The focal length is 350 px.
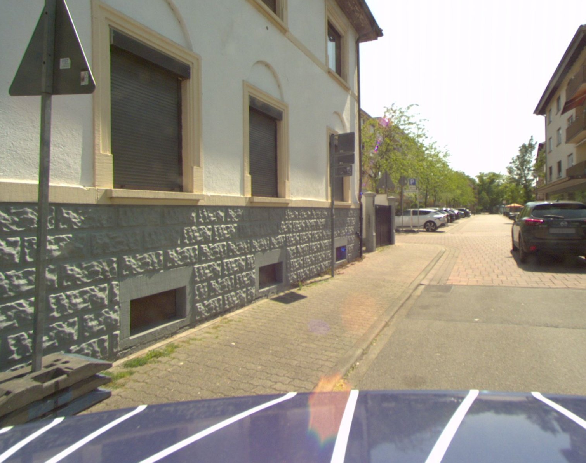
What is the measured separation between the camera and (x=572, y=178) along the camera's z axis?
2081cm

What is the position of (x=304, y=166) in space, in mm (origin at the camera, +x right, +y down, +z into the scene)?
(271, -1270, 6926)

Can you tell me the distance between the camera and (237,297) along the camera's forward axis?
518cm

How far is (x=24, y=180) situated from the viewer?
2.61 meters

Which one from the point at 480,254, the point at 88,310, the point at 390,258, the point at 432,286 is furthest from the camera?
the point at 480,254

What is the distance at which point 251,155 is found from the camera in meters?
5.70

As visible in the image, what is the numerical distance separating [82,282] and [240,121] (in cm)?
287

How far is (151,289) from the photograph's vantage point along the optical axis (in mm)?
3991

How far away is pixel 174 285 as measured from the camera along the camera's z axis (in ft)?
14.0

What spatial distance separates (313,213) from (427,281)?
328 cm

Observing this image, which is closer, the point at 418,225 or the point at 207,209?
the point at 207,209

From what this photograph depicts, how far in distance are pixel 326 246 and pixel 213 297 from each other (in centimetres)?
357

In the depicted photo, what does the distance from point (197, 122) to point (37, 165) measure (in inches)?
69.8

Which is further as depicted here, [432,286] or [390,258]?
[390,258]

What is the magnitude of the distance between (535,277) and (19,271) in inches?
361

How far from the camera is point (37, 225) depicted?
312 cm

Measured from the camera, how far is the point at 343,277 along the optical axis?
26.5ft

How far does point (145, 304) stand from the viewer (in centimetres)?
392

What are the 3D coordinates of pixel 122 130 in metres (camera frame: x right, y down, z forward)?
(-1.65, -1.01, 3.84)

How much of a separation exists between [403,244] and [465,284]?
893cm

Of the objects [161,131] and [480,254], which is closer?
[161,131]

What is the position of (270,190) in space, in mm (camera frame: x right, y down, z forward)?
(-343, -708, 6262)

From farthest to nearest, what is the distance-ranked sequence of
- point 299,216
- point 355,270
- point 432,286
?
point 355,270, point 432,286, point 299,216
